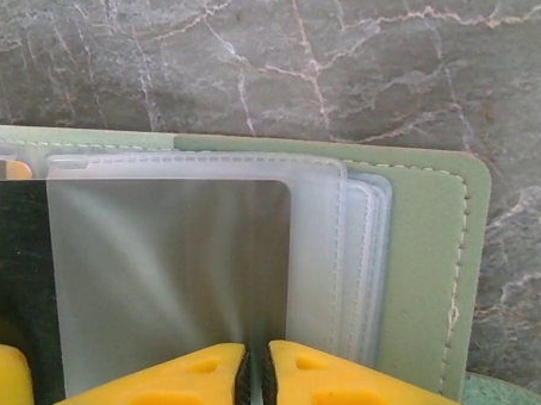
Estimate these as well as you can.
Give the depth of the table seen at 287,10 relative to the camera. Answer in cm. Its depth is about 8.4 centimeters.
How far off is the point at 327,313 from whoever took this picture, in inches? It's 3.5 inches away.
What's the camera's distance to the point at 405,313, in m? The camera is 0.086 meters from the point at 405,313.
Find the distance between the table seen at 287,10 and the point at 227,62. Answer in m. Around 0.015 meters.
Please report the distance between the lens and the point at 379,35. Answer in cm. I'd estimate 8.1 centimeters.
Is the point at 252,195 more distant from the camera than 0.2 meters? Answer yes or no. no
